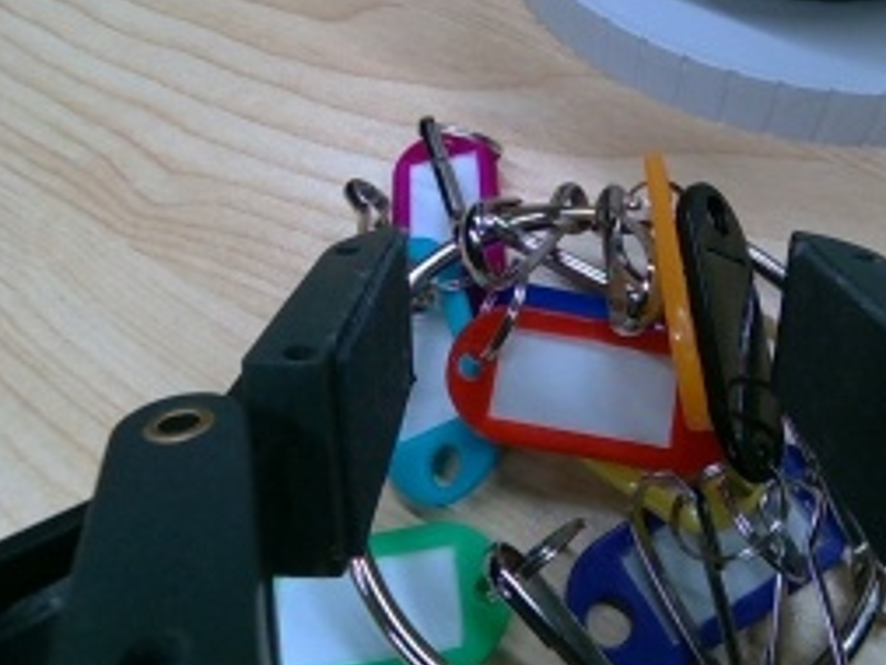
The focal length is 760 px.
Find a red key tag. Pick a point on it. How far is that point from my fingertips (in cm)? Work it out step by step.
Where the fingertips would meet: at (594, 306), depth ≈ 11.2 cm
Red key tag: at (576, 393), depth ≈ 11.7 cm
Forward = object depth − fingertip depth = 11.7 − 11.2 = 0.5 cm
Right of the fingertips ≈ -0.2 cm
Down from the fingertips ≈ 1.4 cm
Distance = √(forward² + right² + down²) = √(0.5² + (-0.2)² + 1.4²) = 1.5 cm
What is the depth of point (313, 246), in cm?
15.2
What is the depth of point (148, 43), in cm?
18.5
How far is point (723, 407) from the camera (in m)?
0.102
